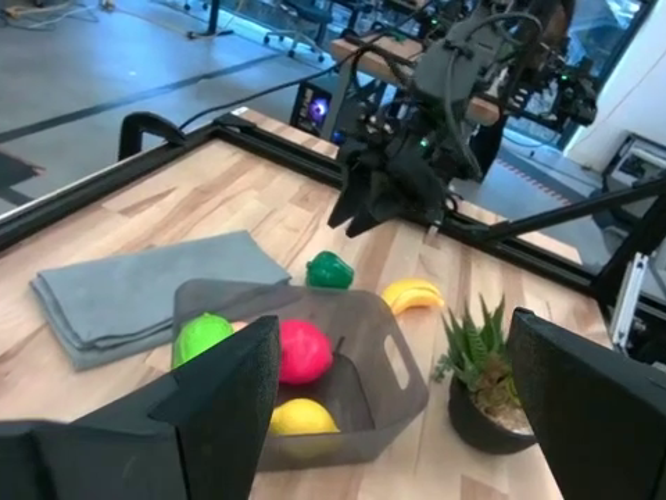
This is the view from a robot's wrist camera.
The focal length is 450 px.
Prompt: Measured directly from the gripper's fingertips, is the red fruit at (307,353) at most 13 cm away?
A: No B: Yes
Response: A

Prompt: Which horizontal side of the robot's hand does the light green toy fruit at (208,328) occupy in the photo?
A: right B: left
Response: B

